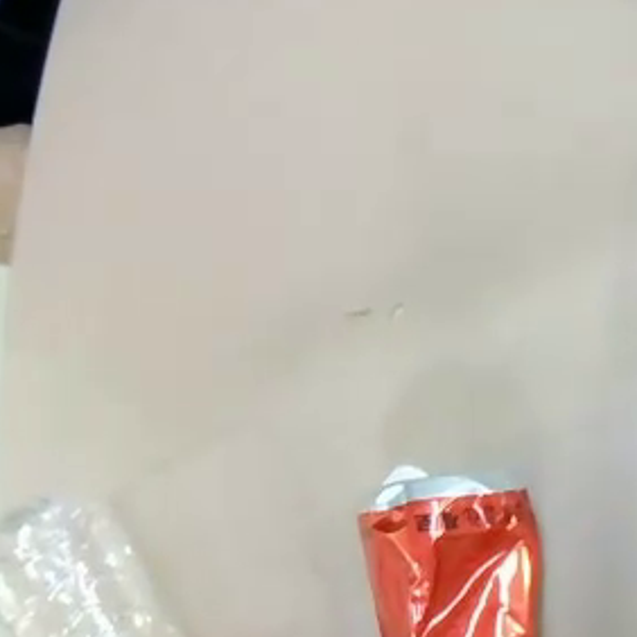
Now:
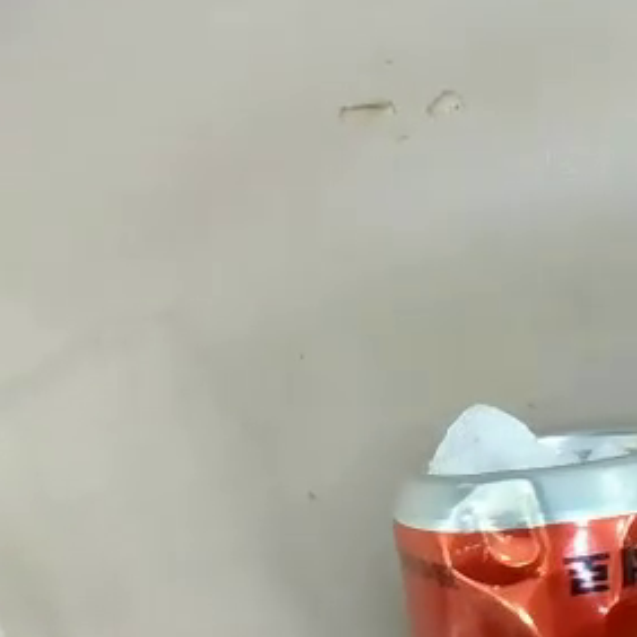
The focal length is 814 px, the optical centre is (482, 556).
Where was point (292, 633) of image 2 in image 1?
[315, 601]
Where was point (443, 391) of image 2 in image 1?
[398, 462]
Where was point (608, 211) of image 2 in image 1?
[482, 362]
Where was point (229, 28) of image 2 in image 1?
[289, 265]
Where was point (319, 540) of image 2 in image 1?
[332, 546]
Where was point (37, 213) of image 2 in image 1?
[186, 362]
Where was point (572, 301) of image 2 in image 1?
[463, 411]
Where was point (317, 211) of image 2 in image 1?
[334, 367]
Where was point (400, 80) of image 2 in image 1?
[376, 295]
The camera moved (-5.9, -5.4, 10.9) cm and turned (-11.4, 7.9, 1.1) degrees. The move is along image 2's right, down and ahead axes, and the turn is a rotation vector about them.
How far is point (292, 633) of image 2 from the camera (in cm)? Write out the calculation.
In image 1: (315, 601)
Lens distortion: small
Corrected for the turn = (315, 601) rotated by (11.4, -7.9, -1.1) degrees = (191, 441)
Parallax in y = 441 − 633 = -192 px
Pixels from centre = 441 − 556 = -115 px
Depth = (focal length × move down − pixels from centre × move ahead) ÷ parallax = (814 × (-5.4) − (-115) × 10.9) ÷ (-192) = (-4395.6 − (-1253.5)) ÷ (-192) = -3142.1 ÷ (-192) = 16.4 cm
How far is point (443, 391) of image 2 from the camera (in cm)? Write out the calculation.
In image 1: (398, 462)
Lens distortion: small
Corrected for the turn = (398, 462) rotated by (11.4, -7.9, -1.1) degrees = (272, 290)
Parallax in x = 272 − 443 = -171 px
Pixels from centre = 272 − 482 = -210 px
Depth = (focal length × move right − pixels from centre × move ahead) ÷ parallax = (814 × (-5.9) − (-210) × 10.9) ÷ (-171) = (-4802.6 − (-2289)) ÷ (-171) = -2513.6 ÷ (-171) = 14.7 cm
